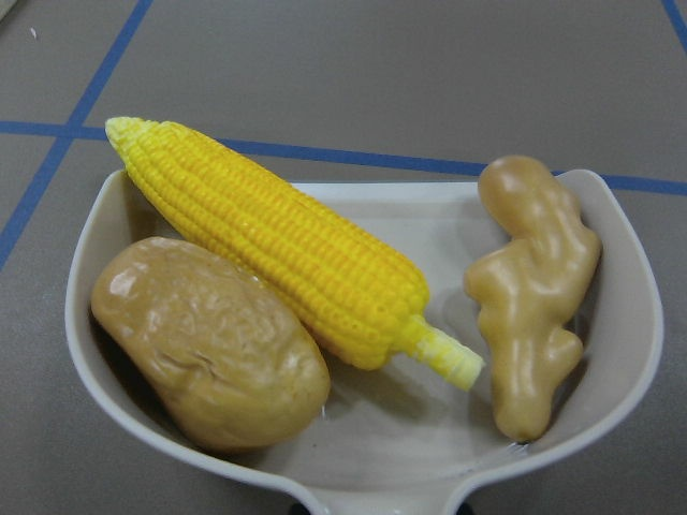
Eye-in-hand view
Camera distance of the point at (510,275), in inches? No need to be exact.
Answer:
approximately 8 inches
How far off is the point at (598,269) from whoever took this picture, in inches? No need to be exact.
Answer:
approximately 9 inches
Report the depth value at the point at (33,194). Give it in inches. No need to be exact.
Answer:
approximately 10 inches
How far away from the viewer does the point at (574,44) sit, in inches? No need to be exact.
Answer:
approximately 14 inches
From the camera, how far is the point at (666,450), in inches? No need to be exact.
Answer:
approximately 8 inches
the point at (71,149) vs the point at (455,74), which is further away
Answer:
the point at (455,74)
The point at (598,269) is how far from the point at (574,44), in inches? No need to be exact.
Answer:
approximately 8 inches
